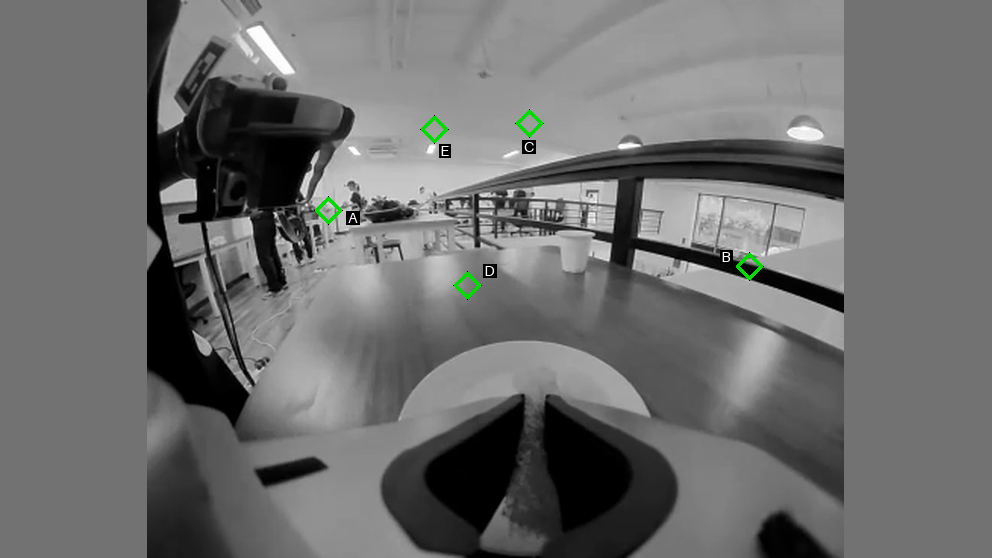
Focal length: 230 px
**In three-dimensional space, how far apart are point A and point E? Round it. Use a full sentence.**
Measured in 3D, the distance from point A to point E is 309 centimetres.

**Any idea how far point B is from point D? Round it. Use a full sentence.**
The estimated distance from point D to point B is 52 centimetres.

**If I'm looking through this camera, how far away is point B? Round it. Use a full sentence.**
The camera is separated from point B by 26 centimetres.

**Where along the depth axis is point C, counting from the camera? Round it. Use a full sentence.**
The camera is separated from point C by 427 centimetres.

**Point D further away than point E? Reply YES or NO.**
NO

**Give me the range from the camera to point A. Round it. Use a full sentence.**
Point A has a depth from the camera of 488 centimetres.

